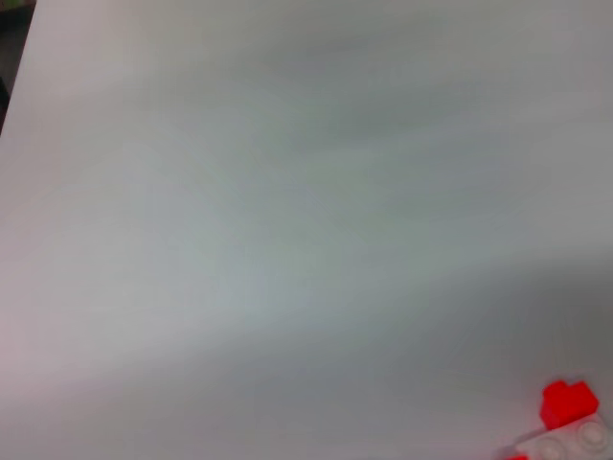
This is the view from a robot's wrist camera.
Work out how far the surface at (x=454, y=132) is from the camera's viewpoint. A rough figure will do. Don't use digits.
Thirty-three centimetres.

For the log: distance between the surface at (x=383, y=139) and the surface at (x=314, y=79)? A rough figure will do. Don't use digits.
Eight centimetres.

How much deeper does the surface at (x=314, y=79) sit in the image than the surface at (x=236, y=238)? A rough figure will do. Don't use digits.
Eight centimetres.

